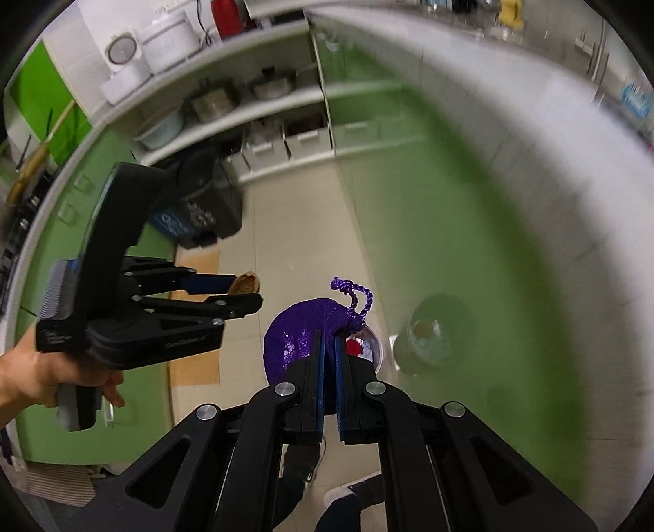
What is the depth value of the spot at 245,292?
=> Roughly 22.2 cm from the viewpoint.
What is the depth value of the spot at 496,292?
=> Roughly 12.6 cm from the viewpoint.
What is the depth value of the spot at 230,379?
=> Roughly 84.1 cm from the viewpoint.
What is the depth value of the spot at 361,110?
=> Roughly 34.5 cm from the viewpoint.
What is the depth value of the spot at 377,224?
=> Roughly 54.7 cm from the viewpoint.
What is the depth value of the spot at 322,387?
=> Roughly 8.1 cm from the viewpoint.
